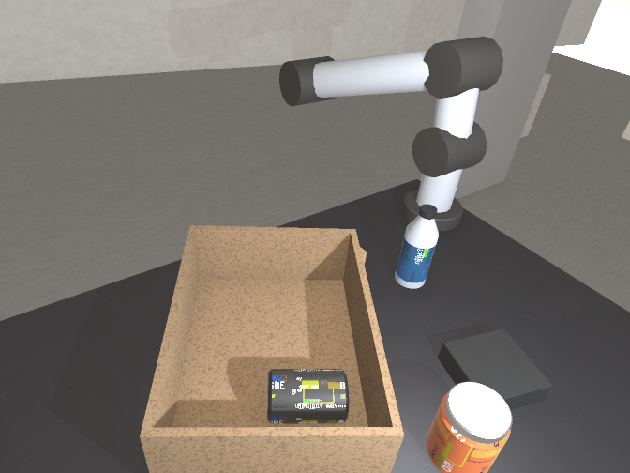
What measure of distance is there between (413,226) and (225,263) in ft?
1.163

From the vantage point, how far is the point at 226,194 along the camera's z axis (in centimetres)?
227.0

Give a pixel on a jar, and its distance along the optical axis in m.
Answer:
(469, 429), 0.576 m

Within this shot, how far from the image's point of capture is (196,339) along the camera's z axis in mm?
778

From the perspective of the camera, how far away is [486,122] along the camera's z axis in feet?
7.140

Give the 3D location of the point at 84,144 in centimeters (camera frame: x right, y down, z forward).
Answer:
(-128.3, -51.4, 256.5)

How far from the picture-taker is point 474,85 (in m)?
0.927

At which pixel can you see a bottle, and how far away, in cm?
(417, 249), 87.0 cm

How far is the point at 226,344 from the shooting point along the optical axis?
0.774 meters

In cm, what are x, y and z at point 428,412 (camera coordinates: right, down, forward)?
(17.0, 26.3, 71.2)

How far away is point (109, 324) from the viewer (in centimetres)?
79.0

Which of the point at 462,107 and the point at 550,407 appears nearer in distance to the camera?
the point at 550,407

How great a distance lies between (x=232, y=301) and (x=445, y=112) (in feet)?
1.860

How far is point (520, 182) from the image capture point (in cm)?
259.7

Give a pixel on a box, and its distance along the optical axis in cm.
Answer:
(495, 367), 74.2 cm

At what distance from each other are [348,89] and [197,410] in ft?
2.447

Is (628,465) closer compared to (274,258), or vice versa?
(628,465)

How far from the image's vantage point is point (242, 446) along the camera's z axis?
541mm

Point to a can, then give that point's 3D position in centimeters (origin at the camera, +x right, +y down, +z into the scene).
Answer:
(307, 396), at (-1.0, 21.6, 63.4)

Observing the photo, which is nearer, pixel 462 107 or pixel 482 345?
pixel 482 345

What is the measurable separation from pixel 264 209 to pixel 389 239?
122.1cm
